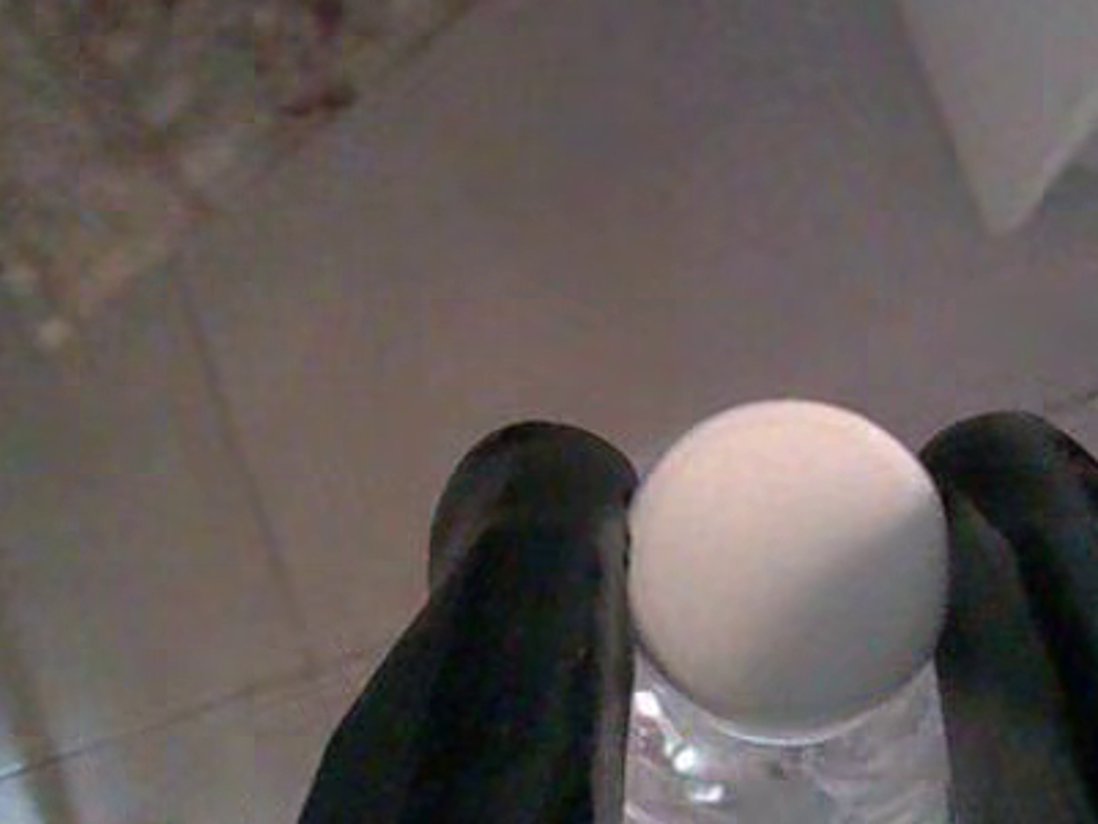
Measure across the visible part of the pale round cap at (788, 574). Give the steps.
True size ≈ 2.6 cm
Edge pixels: (788, 401), (788, 737)
Size in the image = 737 − 401 = 336 px
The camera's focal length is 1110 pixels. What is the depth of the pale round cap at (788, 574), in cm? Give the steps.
Distance from the camera = focal length × true size / size in the image = 1110 × 2.6 / 336 = 8.6 cm
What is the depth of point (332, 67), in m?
0.713
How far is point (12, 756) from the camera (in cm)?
78.4
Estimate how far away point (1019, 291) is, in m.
0.634
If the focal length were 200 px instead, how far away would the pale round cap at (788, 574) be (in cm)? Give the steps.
Distance from the camera = focal length × true size / size in the image = 200 × 2.6 / 336 = 1.5 cm
